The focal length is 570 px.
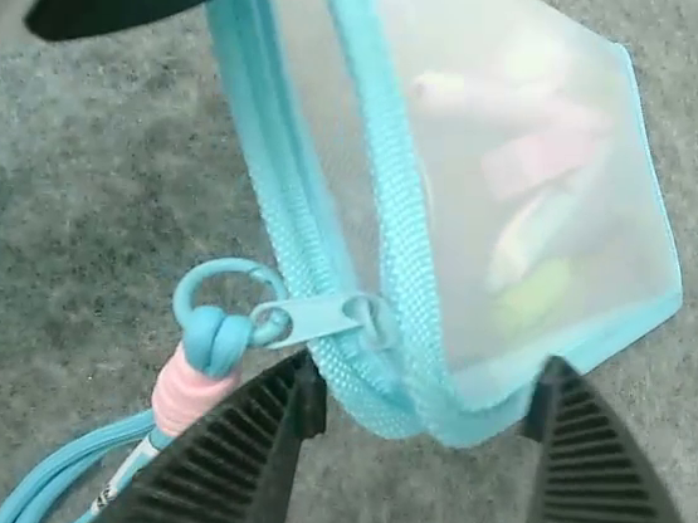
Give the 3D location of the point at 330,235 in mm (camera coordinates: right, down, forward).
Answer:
(-4, -6, 129)

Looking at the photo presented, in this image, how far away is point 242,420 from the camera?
0.327 feet

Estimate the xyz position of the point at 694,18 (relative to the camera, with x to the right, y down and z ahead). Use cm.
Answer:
(19.3, -13.6, 31.2)

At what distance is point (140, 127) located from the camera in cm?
21.0

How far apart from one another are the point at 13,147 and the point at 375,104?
0.460 feet

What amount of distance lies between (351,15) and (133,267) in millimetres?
117

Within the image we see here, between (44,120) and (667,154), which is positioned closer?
(44,120)

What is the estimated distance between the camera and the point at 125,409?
0.608 ft

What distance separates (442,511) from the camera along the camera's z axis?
0.665ft

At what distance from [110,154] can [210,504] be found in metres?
0.16

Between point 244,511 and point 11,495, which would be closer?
point 244,511

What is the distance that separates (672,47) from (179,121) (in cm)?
25.8

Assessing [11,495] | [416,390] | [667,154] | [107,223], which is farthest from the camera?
[667,154]

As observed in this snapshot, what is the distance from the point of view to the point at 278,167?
4.98 inches

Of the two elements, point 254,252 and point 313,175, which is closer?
point 313,175

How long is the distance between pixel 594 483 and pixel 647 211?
21.7cm

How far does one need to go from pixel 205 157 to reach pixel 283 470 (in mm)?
141

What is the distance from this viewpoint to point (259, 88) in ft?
0.40

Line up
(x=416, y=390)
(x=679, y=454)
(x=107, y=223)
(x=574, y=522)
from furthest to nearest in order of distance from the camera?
(x=679, y=454), (x=107, y=223), (x=416, y=390), (x=574, y=522)

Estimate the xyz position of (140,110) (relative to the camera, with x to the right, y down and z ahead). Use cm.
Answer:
(-7.6, -5.5, 21.2)

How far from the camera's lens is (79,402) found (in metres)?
0.18

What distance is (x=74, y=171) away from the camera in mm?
201

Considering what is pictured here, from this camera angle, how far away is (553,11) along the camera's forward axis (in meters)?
0.28
